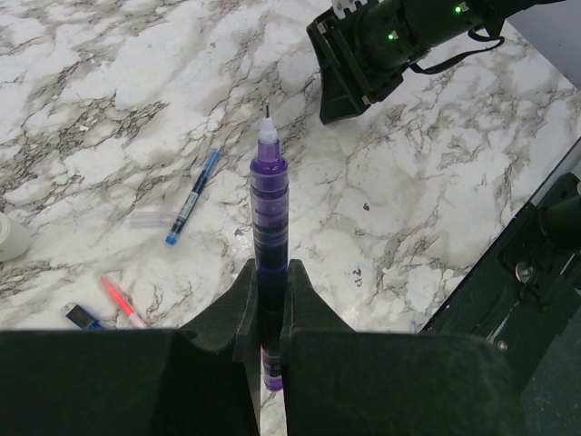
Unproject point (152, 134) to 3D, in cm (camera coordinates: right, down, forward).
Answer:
(-15.4, -9.5, 38.6)

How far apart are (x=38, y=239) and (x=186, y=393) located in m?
0.362

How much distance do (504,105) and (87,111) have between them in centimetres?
56.1

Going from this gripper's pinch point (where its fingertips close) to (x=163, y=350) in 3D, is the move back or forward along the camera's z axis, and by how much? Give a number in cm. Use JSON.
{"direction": "back", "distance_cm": 11.2}

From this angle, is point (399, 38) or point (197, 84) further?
point (197, 84)

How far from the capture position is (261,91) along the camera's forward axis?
1.433ft

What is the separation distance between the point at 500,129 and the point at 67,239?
22.24 inches

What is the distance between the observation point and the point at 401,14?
294 millimetres

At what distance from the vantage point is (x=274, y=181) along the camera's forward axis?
0.277 feet

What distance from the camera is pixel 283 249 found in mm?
101

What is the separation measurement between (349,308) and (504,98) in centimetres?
41.2

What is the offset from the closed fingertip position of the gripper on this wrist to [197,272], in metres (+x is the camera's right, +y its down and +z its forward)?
(-0.089, 0.031, 0.204)

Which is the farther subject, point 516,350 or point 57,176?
point 516,350

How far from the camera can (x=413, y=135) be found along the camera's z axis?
1.541 ft

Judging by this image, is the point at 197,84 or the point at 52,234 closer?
the point at 52,234

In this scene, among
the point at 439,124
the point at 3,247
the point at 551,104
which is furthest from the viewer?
the point at 551,104

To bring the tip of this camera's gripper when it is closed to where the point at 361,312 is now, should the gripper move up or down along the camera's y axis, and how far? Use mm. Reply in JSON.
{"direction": "down", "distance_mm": 77}

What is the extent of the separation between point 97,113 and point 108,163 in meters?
0.061

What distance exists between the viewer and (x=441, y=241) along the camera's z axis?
0.430 meters

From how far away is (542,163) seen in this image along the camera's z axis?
1.673 feet

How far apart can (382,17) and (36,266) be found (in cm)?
38.1

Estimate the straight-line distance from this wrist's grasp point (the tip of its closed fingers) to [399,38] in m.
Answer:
0.254

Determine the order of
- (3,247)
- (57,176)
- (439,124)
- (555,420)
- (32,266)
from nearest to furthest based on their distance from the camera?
1. (3,247)
2. (32,266)
3. (57,176)
4. (555,420)
5. (439,124)

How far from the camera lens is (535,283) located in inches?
17.07

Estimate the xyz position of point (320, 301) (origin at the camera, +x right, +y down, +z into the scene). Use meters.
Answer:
(0.007, 0.022, 0.098)

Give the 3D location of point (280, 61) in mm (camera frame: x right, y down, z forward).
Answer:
(-16, -208, 458)

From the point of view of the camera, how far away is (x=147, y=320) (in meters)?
0.329
